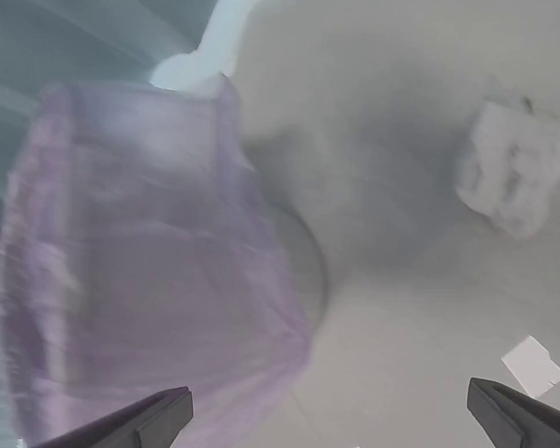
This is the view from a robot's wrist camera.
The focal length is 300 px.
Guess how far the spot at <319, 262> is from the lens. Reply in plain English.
I'd estimate 304 millimeters.
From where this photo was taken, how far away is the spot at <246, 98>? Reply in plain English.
About 418 millimeters from the camera.
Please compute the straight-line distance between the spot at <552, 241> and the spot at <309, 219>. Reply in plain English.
Just about 233 millimeters.
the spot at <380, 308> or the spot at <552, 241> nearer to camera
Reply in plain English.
The spot at <552, 241> is the nearer one.
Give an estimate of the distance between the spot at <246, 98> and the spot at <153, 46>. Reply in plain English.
I get 233 millimeters.
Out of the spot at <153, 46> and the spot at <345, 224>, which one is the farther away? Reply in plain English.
The spot at <153, 46>, by depth.
